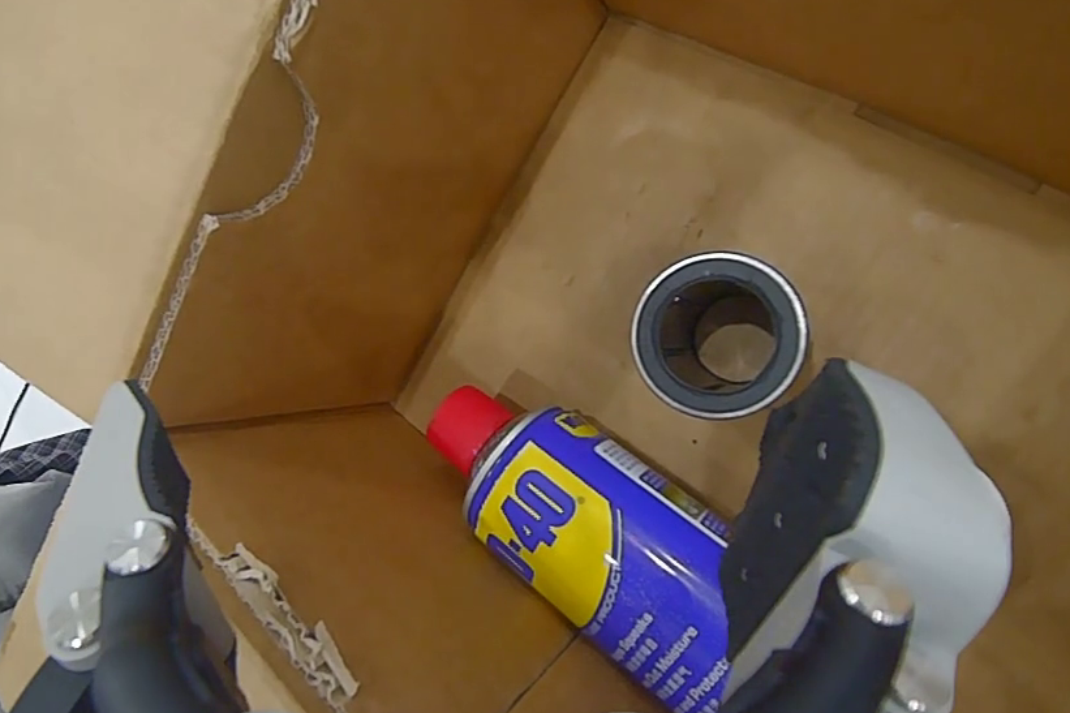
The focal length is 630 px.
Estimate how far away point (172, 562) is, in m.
0.08
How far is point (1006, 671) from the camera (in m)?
0.20
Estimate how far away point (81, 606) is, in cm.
8.0
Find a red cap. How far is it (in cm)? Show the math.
Location: (468, 419)
Edge pixels: (442, 454), (489, 395)
Apparent size = √((489 - 442)² + (454 - 395)²) = 75 px
Actual size ≈ 3.2 cm
Depth = focal length · actual size / apparent size = 630 · 3.2 / 75 = 26.9 cm
